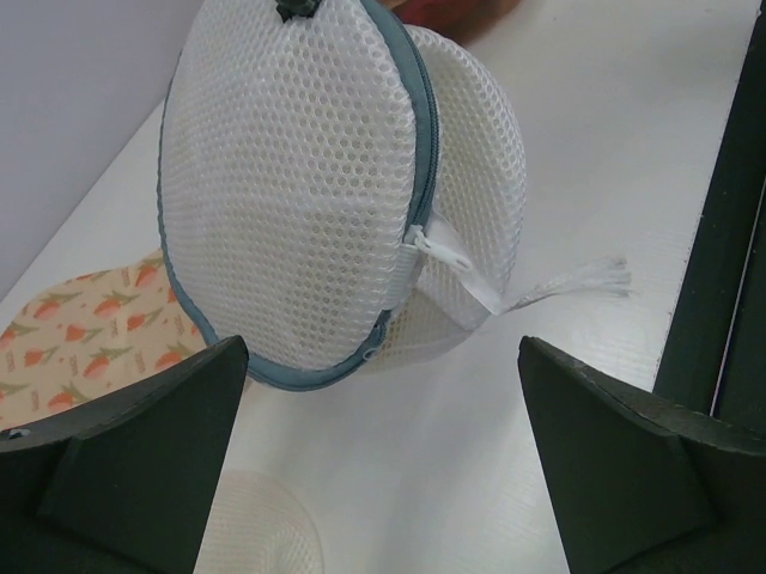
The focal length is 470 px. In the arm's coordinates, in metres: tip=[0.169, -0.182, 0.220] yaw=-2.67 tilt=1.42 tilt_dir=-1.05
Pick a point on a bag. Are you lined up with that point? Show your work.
Bag: at (298, 202)
Going straight down, the gripper lands at: (477, 466)
Gap right in the image ~ -0.027 m
Gap up in the image ~ 0.055 m
Image right, in the arm's axes = (cos(yaw), sin(yaw)) = (cos(-2.67), sin(-2.67)) = (-0.891, -0.454)
Image up, in the arm's axes = (-sin(yaw), cos(yaw)) = (0.454, -0.891)
Move = gap right * image right + gap up * image up = -0.027 * (-0.891, -0.454) + 0.055 * (0.454, -0.891) = (0.049, -0.037) m
New position = tip + move = (0.169, -0.182) + (0.049, -0.037) = (0.218, -0.219) m
Length of the move = sqrt(0.049**2 + (-0.037)**2) = 0.061 m
Lined up (within 0.02 m)? 0.061 >= 0.02, so no
